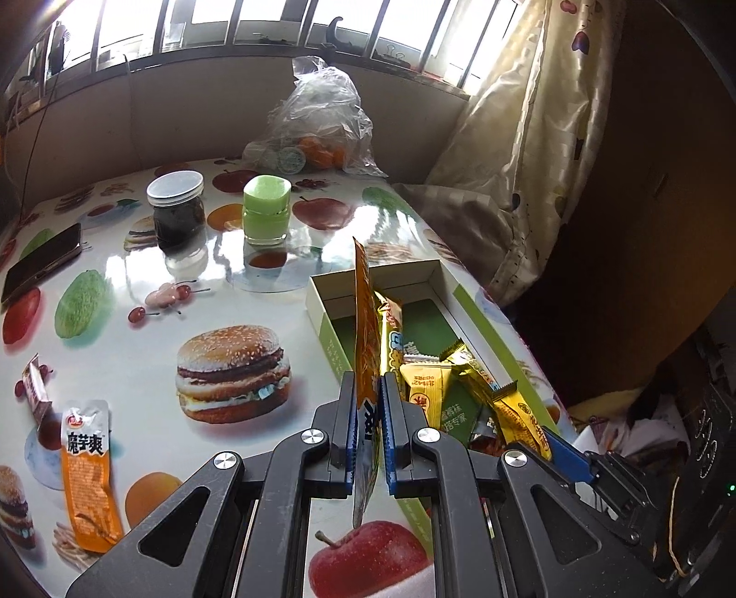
(1) Which of the two, the spot at pixel 574,312 or the spot at pixel 602,257, is further from the camera?
(A) the spot at pixel 602,257
(B) the spot at pixel 574,312
Solution: B
(2) Next, the distance between the spot at pixel 446,249 and the spot at pixel 243,267.
(A) 27 cm
(B) 125 cm
(C) 58 cm
(D) 12 cm
Solution: A
(3) I want to know how far the spot at pixel 211,235 is from the camera.
(A) 18 cm
(B) 28 cm
(C) 11 cm
Solution: B
(4) The spot at pixel 243,267 is how far from the camera?
(A) 6 cm
(B) 27 cm
(C) 16 cm
(D) 10 cm
Solution: B
(5) Depth estimate for the spot at pixel 560,318, please.
(A) 79 cm
(B) 49 cm
Solution: A
(6) is the spot at pixel 222,363 closer than 30 cm to the camera
(A) Yes
(B) No
Solution: A
(7) distance from camera to the spot at pixel 446,249?
(A) 18 cm
(B) 38 cm
Solution: B
